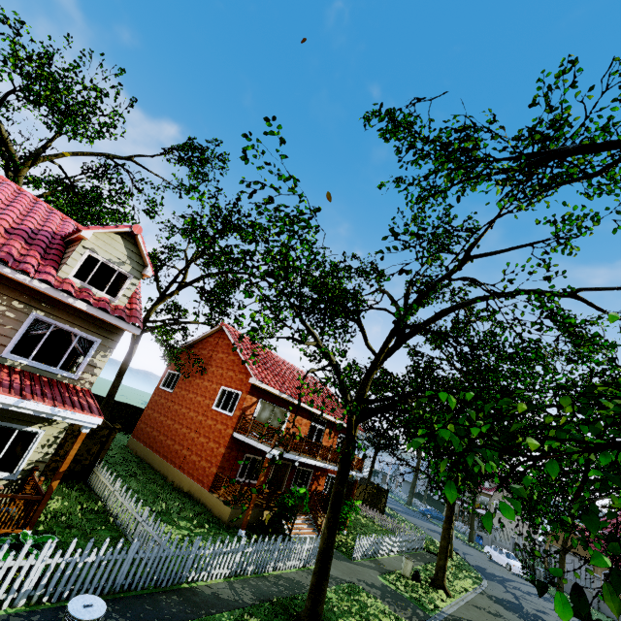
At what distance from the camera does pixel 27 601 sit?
659 centimetres

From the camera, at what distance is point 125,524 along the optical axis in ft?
34.6

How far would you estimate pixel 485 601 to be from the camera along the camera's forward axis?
59.8 feet

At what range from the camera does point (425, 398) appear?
2779 millimetres

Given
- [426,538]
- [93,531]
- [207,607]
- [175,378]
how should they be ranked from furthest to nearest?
[426,538] > [175,378] > [93,531] > [207,607]

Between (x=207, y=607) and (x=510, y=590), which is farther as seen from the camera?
(x=510, y=590)

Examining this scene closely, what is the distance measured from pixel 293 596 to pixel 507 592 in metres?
21.0

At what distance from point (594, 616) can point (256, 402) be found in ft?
101

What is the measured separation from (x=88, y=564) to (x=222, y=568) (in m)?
4.94

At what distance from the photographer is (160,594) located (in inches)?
328

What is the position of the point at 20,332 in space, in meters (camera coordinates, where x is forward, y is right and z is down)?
(8.93, -8.33, 0.63)

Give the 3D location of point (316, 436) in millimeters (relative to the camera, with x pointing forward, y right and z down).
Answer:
(25484, 518, 10313)

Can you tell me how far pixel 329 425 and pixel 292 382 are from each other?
475 centimetres

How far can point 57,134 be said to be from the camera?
77.5 feet

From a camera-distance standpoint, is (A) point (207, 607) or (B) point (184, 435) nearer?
(A) point (207, 607)

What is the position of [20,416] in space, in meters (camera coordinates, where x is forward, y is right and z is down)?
(8.97, -8.37, 3.07)

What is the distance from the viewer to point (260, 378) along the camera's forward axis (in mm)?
17484

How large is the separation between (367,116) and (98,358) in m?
11.4

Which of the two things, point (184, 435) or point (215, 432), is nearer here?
point (215, 432)

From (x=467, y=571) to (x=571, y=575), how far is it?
20078 mm

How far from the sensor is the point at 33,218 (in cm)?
1070

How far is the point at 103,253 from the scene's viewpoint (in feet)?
34.3

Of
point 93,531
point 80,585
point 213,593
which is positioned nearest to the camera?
point 80,585
